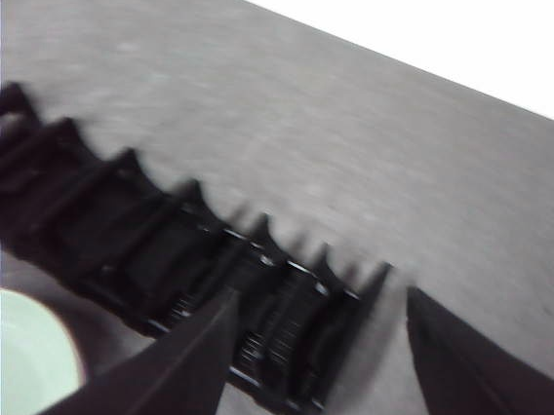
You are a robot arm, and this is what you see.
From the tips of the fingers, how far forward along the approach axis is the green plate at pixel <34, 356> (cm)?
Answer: 17 centimeters
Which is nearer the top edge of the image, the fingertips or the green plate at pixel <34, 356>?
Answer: the fingertips
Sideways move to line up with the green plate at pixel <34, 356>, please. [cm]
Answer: 22 centimeters to the left
